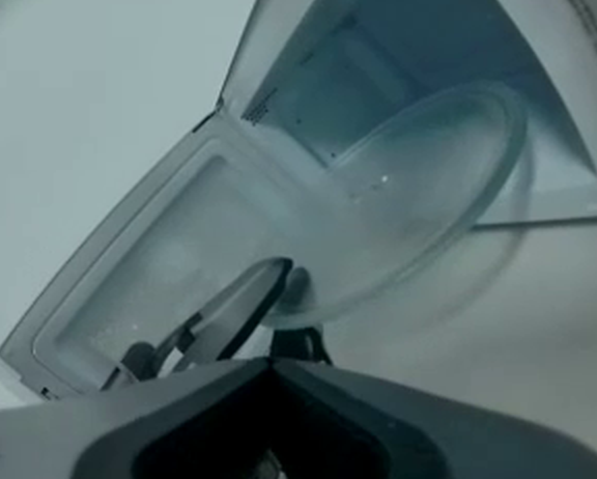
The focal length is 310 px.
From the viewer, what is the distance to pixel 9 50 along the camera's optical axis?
41.3cm

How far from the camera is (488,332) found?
0.20 metres

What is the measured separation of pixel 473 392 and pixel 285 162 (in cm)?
28.3

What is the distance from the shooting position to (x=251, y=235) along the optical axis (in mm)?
345

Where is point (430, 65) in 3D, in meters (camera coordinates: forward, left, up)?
(0.396, -0.194, 0.246)

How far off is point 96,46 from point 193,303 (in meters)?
0.56

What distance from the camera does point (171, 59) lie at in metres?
0.53

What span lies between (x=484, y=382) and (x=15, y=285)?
0.67m

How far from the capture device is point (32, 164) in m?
0.45

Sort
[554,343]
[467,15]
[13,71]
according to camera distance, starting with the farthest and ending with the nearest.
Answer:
1. [13,71]
2. [467,15]
3. [554,343]

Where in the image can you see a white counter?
(583, 316)

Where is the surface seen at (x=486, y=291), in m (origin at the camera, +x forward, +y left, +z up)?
(0.226, -0.145, -0.042)

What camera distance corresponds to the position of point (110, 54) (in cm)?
49.1

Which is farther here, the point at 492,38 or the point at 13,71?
the point at 13,71

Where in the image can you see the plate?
[428, 183]

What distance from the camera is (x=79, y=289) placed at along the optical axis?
0.823 feet

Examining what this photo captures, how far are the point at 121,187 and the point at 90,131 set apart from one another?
12.5cm

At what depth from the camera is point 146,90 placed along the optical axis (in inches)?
20.46

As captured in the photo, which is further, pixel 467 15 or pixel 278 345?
pixel 467 15
